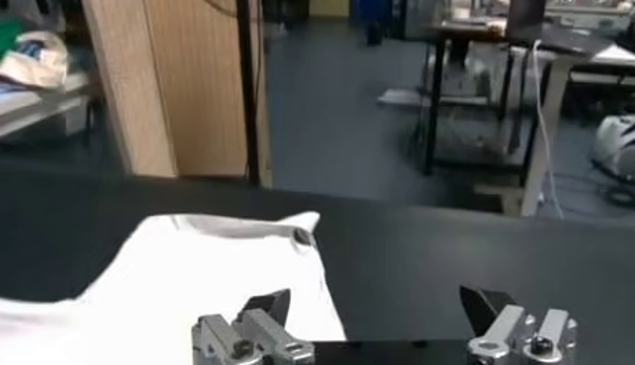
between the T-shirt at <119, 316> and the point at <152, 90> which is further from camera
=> the point at <152, 90>
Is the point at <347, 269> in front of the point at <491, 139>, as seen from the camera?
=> yes
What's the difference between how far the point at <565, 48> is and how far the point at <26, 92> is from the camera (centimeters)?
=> approximately 31.0 cm
